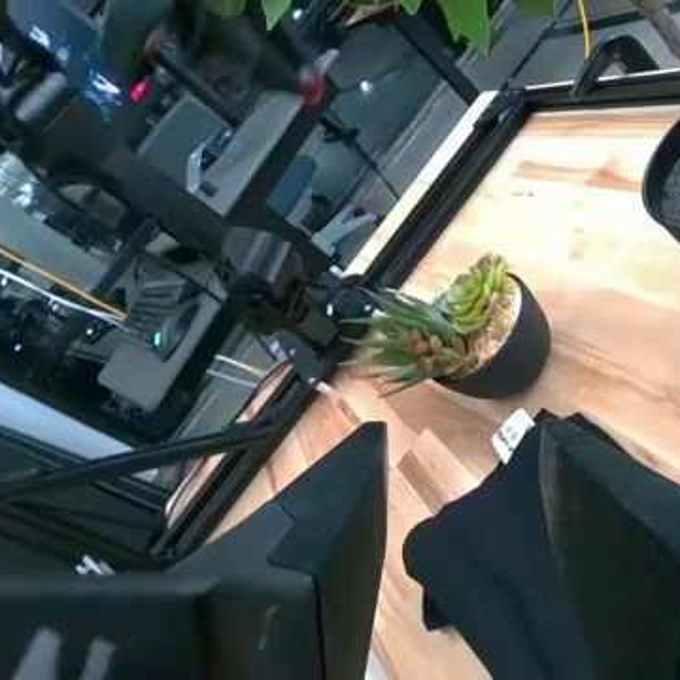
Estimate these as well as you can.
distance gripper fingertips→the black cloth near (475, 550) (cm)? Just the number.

31.1

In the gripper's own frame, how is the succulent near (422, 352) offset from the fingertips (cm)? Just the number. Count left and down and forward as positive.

+0.5, +10.9, +31.9

